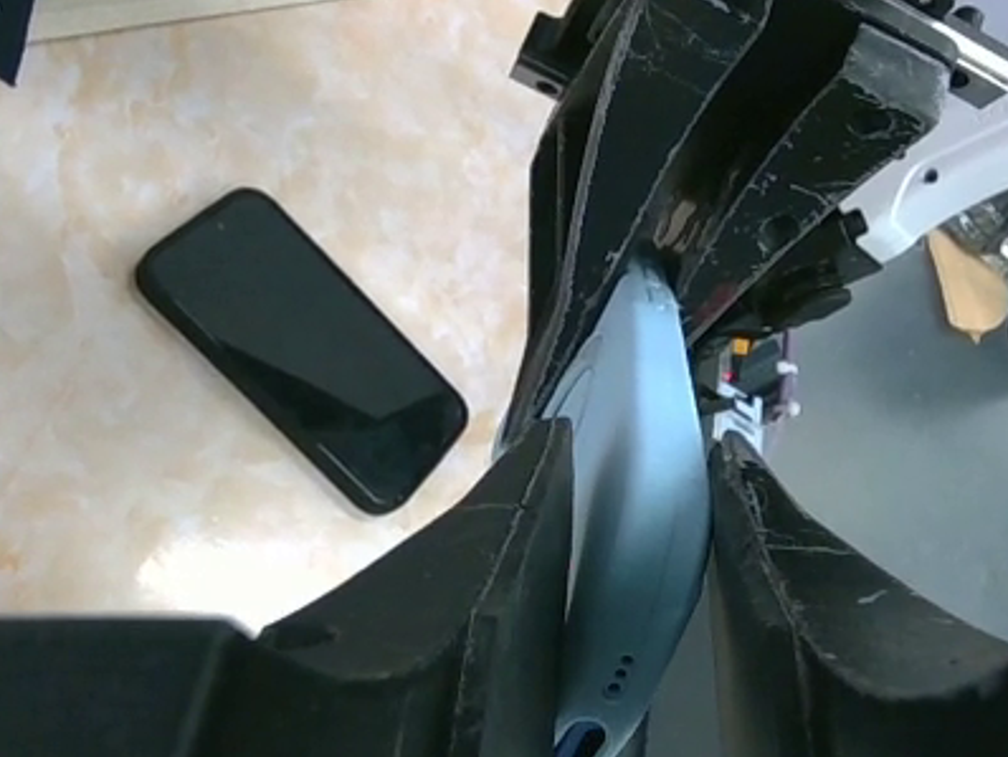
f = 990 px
1. What is the longest measurement of the black phone?
0.150 m
2. How far is the black phone from me, looking through this camera?
0.425 m
